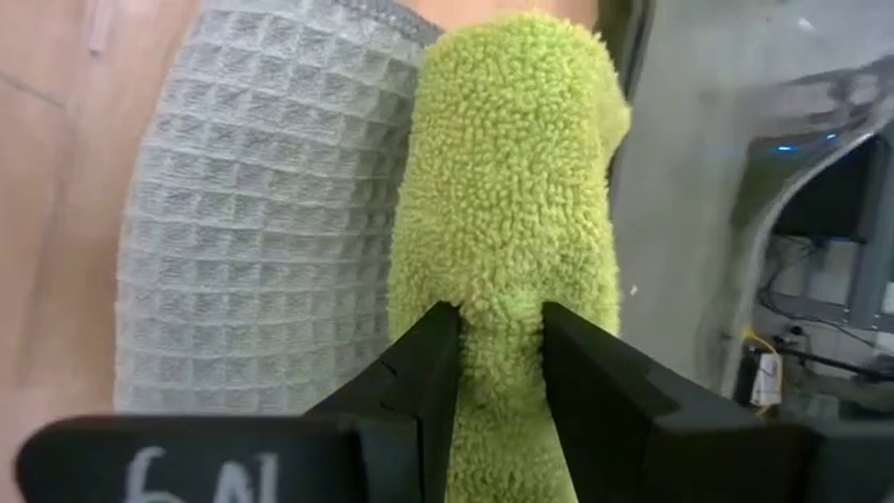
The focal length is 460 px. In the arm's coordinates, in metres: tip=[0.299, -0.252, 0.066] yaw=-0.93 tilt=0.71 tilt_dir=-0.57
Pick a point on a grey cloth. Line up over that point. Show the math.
Grey cloth: pixel (256, 235)
Spot straight below the gripper: (356, 284)
Error right in the picture ~ -0.034 m
Error up in the picture ~ 0.020 m
Picture right, in the arm's axes = (cos(yaw), sin(yaw)) = (cos(-0.93), sin(-0.93)) = (0.598, -0.802)
Picture up, in the arm's axes = (-sin(yaw), cos(yaw)) = (0.802, 0.598)
Move = error right * picture right + error up * picture up = -0.034 * (0.598, -0.802) + 0.020 * (0.802, 0.598) = (-0.004, 0.039) m
New position = tip + move = (0.299, -0.252) + (-0.004, 0.039) = (0.295, -0.213) m
Distance to move = sqrt((-0.004)**2 + 0.039**2) = 0.039 m
Lined up already (within 0.02 m)? 0.039 >= 0.02, so no
